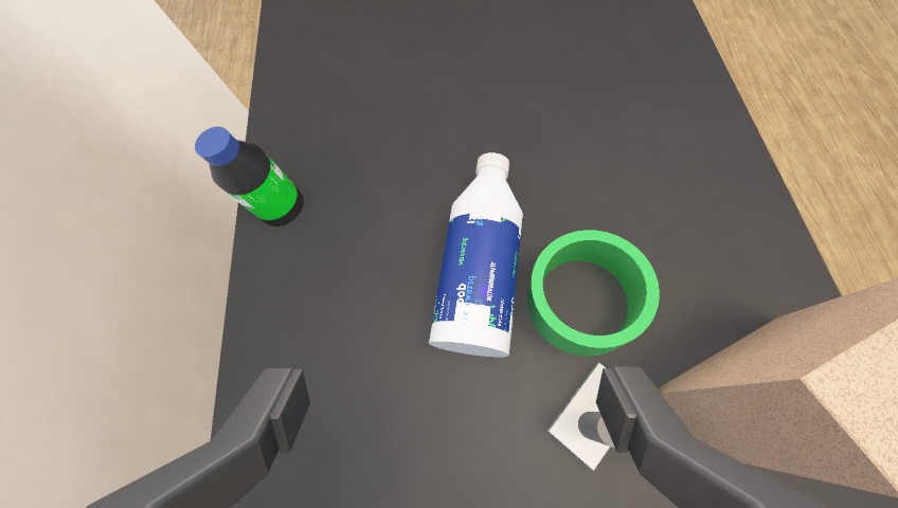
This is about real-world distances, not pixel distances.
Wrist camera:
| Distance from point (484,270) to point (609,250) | 10.7 centimeters |
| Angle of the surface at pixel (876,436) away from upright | 90 deg |
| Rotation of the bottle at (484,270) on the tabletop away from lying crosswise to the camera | 81 deg |
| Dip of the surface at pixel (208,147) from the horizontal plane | 0 deg |
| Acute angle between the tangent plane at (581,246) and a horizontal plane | 89 deg |
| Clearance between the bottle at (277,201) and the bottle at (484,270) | 16.6 centimeters |
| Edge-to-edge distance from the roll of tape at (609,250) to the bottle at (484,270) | 1.1 centimeters |
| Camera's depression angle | 67 deg |
